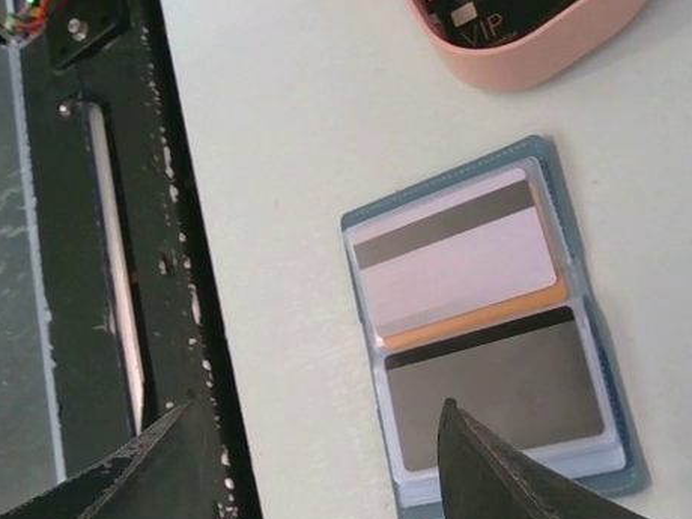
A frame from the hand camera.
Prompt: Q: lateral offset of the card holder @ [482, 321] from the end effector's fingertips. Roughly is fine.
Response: Right: 3in

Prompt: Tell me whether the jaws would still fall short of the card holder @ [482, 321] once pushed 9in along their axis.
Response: No

